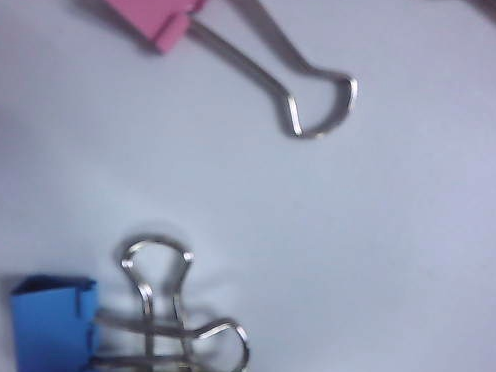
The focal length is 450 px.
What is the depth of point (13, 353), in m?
0.103
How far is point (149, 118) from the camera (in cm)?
8.8
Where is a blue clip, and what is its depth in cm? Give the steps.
Location: (54, 308)
Opposite edges: (15, 343), (97, 335)
Span in the image = sqrt((97 - 15)**2 + (343 - 335)**2) = 82 px
True span ~ 1.6 cm
Distance = focal length * true span / span in the image = 450 * 1.6 / 82 = 8.8 cm
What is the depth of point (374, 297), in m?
0.096
